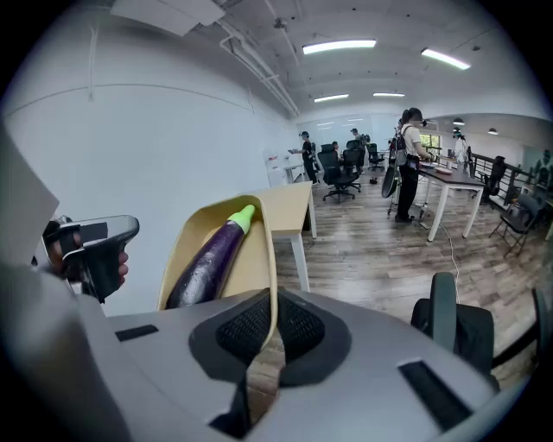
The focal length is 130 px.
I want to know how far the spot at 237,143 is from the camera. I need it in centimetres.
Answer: Approximately 165.2 centimetres.
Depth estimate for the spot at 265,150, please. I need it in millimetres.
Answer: Roughly 2348 millimetres.
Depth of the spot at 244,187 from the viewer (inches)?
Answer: I'd estimate 71.2 inches.
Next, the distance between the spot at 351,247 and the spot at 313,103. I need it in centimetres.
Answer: approx 524.4 centimetres
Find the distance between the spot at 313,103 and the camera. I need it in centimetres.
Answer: I'd say 369.6 centimetres.
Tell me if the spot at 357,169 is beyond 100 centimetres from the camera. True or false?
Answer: true
